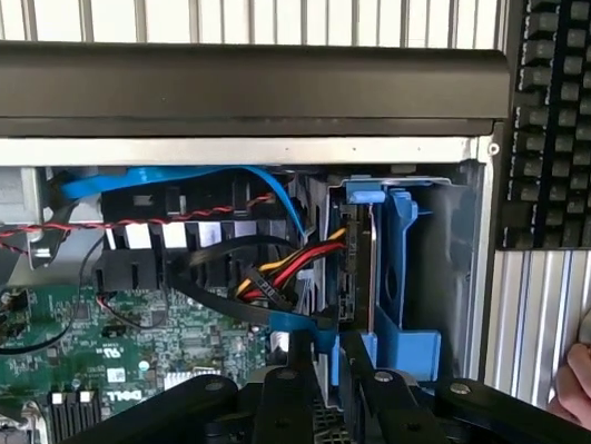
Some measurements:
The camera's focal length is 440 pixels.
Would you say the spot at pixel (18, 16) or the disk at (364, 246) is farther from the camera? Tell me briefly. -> I think the spot at pixel (18, 16).
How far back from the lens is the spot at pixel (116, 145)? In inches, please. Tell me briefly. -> About 6.8 inches from the camera.
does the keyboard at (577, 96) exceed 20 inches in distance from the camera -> No.
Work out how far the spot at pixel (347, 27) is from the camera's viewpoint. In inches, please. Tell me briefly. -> Somewhere near 13.4 inches.
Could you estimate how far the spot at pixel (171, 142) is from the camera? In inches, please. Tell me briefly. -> Roughly 6.9 inches from the viewpoint.
